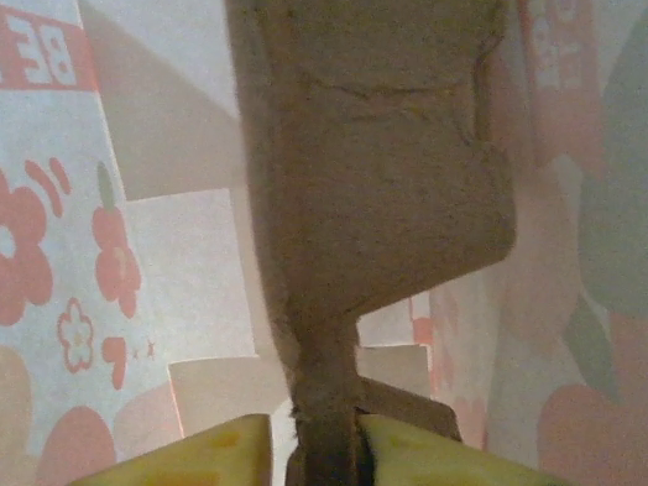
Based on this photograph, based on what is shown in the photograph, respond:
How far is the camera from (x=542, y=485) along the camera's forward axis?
6.4cm

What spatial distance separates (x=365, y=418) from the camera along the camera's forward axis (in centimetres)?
8.4

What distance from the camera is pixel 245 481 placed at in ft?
0.210

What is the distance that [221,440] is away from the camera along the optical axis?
0.077m

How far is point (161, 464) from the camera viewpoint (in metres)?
0.069

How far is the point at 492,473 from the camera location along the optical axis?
67 mm
